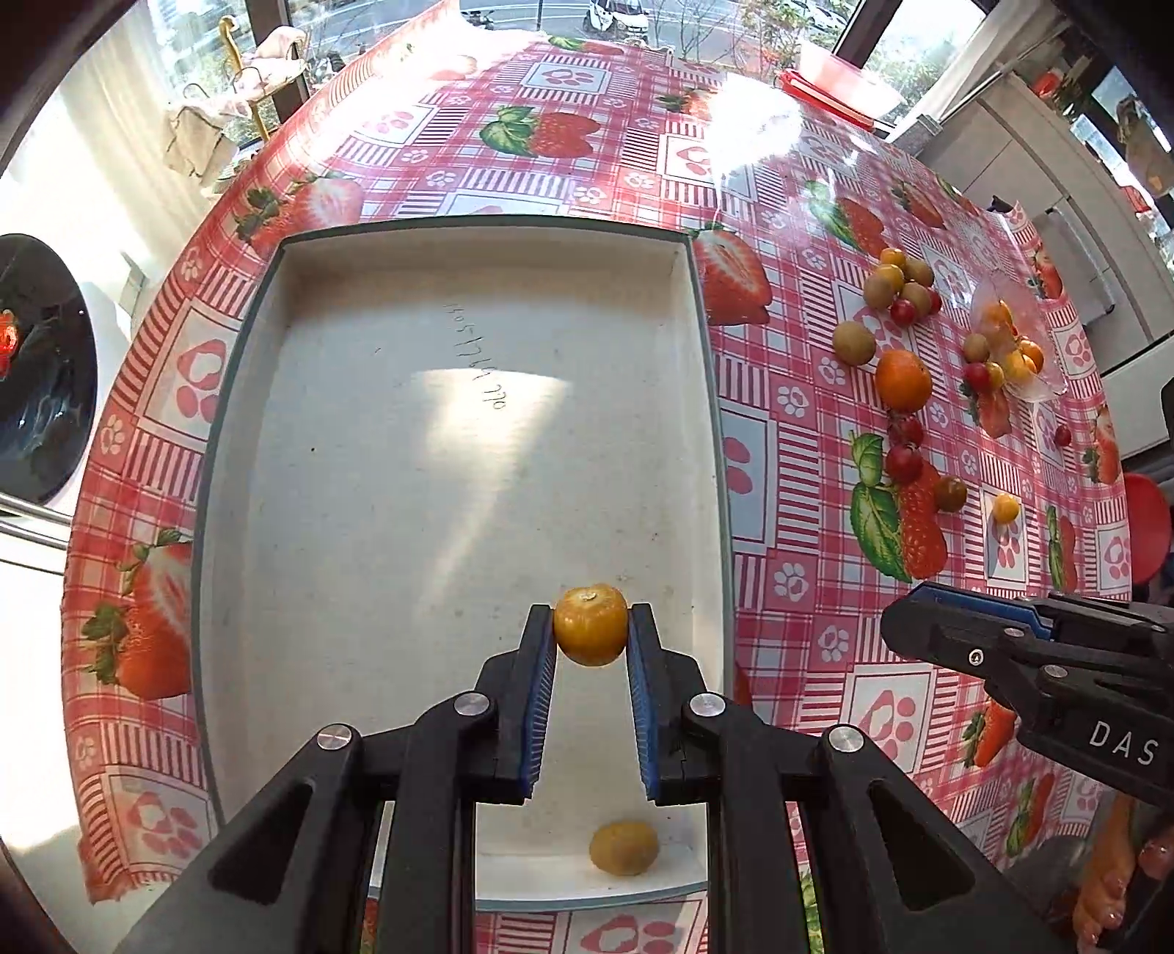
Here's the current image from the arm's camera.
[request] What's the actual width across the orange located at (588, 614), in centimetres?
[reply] 1.9 cm
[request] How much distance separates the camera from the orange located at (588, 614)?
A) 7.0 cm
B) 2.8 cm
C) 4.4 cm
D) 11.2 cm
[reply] D
